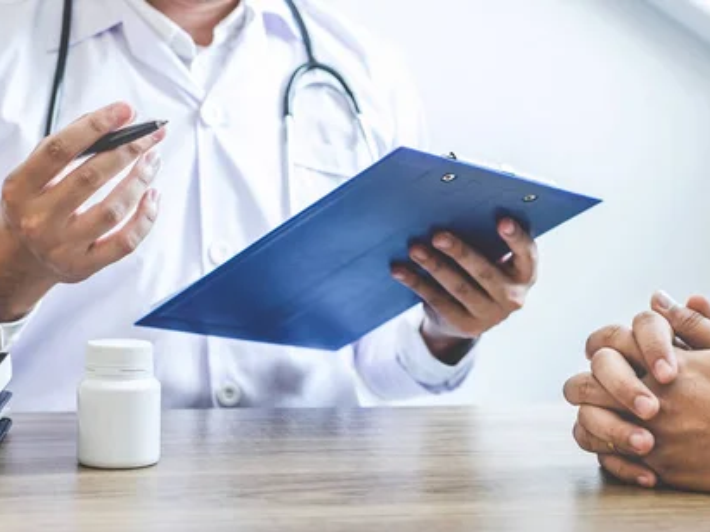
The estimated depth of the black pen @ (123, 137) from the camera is 1.18 meters.
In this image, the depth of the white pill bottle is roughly 1.17 meters.
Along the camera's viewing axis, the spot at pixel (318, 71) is 1.66 meters out.
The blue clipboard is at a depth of 1.32 meters.
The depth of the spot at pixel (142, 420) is 1.18 meters.
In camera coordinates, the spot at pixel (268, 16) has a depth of 1.66 meters.
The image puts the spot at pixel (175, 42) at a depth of 1.58 meters.
